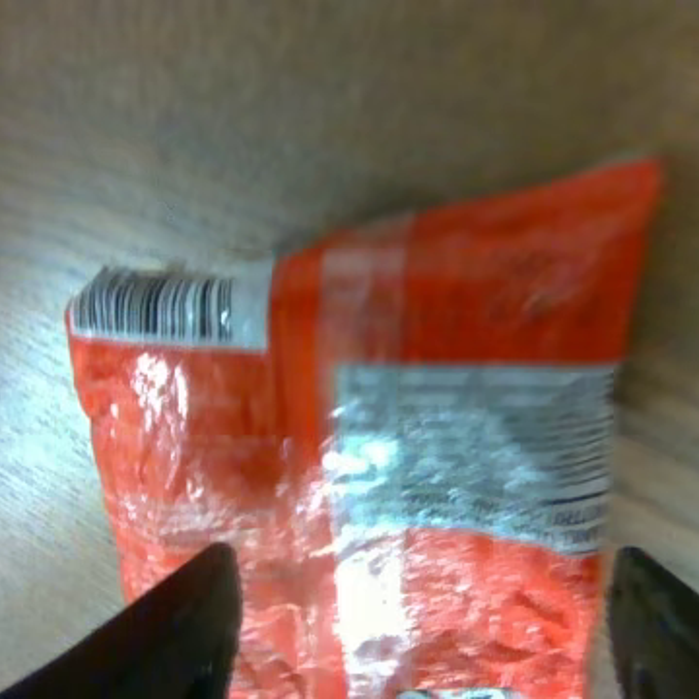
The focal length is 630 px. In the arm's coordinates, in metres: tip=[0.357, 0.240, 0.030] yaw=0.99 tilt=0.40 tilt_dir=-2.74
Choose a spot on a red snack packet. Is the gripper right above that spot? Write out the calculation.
Red snack packet: pixel (342, 397)
Where the gripper would land: (437, 551)
Offset right in the picture: about -0.013 m
Offset up in the picture: about 0.026 m
Picture right, in the arm's axes = (cos(yaw), sin(yaw)) = (cos(0.99), sin(0.99)) = (0.549, 0.836)
Picture up, in the arm's axes = (-sin(yaw), cos(yaw)) = (-0.836, 0.549)
Move = offset right * picture right + offset up * picture up = -0.013 * (0.549, 0.836) + 0.026 * (-0.836, 0.549) = (-0.029, 0.003) m
Target = tip + move = (0.357, 0.240) + (-0.029, 0.003) = (0.328, 0.243) m
Length of the move = sqrt((-0.029)^2 + 0.003^2) = 0.029 m
Lined up (within 0.02 m)? 0.029 >= 0.02, so no
